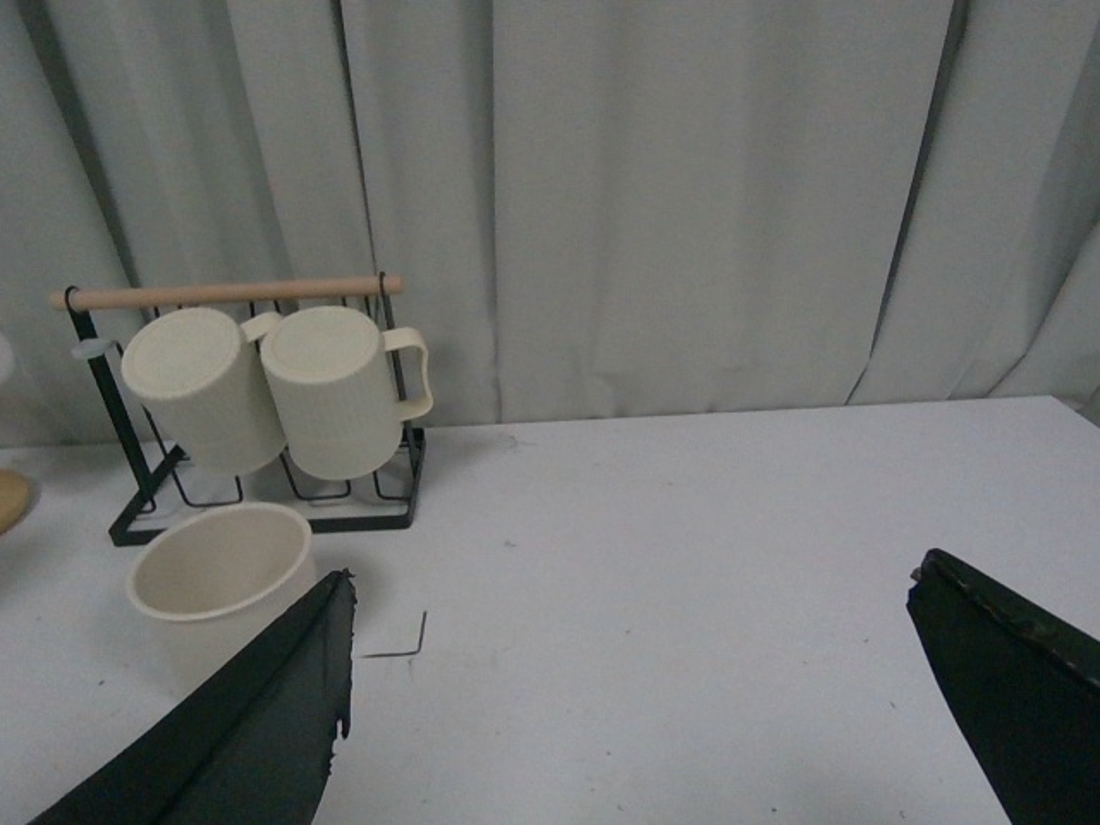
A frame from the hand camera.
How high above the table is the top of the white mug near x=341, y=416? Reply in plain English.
Measured up from the table, the highest point of the white mug near x=341, y=416 is at 6.7 inches.
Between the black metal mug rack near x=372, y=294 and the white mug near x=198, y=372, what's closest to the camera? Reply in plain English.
In this photo, of the black metal mug rack near x=372, y=294 and the white mug near x=198, y=372, the one closer to the camera is the white mug.
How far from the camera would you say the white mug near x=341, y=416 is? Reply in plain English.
Looking through the camera, the white mug near x=341, y=416 is about 17.4 inches away.
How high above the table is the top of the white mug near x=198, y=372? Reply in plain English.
The top of the white mug near x=198, y=372 is 6.8 inches above the table.
